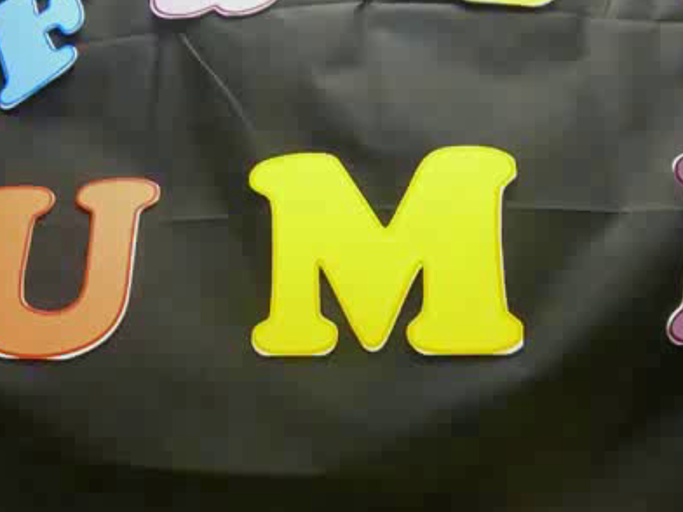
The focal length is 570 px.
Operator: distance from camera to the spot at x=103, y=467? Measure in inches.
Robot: 23.3 inches
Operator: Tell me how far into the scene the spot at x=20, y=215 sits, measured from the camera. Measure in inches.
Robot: 26.6 inches
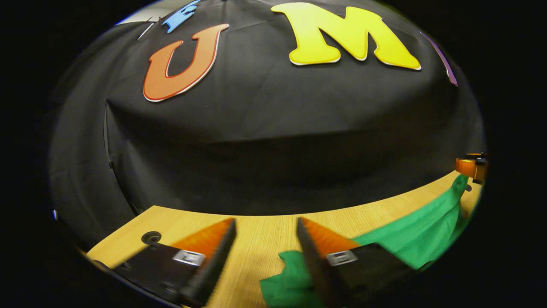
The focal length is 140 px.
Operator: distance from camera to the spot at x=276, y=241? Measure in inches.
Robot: 7.5 inches
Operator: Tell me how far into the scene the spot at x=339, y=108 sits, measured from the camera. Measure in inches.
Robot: 6.7 inches
